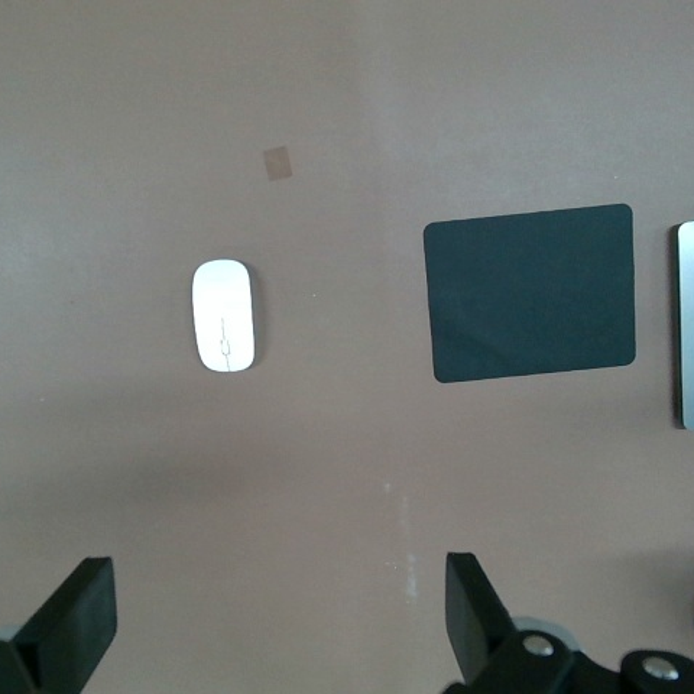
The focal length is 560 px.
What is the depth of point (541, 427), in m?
0.578
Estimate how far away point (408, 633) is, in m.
0.620
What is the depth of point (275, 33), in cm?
51.5
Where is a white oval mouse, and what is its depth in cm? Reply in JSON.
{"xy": [221, 295], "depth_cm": 55.4}
